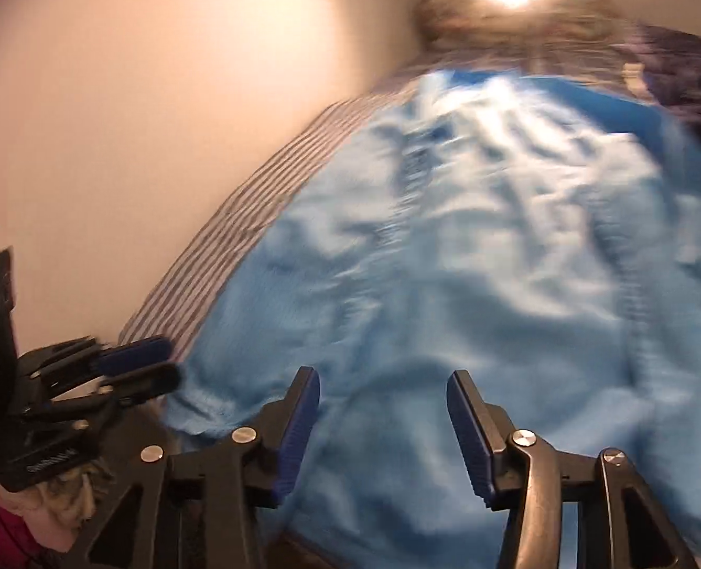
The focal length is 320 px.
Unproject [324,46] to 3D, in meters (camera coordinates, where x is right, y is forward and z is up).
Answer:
(-0.084, 0.691, 0.631)

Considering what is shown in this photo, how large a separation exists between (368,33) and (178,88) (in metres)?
0.644

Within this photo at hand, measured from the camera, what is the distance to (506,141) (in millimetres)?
335

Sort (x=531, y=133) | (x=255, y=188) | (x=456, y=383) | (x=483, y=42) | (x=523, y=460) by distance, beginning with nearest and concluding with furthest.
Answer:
(x=523, y=460)
(x=456, y=383)
(x=531, y=133)
(x=255, y=188)
(x=483, y=42)

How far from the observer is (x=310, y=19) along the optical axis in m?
0.622

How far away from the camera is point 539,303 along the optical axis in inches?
8.36

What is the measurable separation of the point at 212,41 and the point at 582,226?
70.8cm

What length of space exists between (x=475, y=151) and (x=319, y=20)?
0.665m

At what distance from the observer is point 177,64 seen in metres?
0.446

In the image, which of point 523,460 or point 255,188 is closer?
point 523,460

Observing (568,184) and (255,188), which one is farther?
(255,188)

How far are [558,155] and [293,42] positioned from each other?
66.8 centimetres

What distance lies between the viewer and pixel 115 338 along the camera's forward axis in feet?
1.473

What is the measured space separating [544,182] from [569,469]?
1.001 ft

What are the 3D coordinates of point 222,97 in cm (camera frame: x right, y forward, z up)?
(-27.0, 54.7, 38.1)

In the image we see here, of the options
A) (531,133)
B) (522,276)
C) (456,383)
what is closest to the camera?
(456,383)

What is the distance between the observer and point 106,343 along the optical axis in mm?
439

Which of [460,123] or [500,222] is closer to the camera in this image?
[500,222]

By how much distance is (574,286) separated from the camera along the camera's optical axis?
0.209 m

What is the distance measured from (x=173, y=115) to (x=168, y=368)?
1.730 ft

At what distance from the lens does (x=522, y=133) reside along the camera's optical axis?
13.31 inches

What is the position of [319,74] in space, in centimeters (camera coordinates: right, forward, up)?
(-9.1, 71.4, 54.5)

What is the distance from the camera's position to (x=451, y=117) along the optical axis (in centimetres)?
40.0
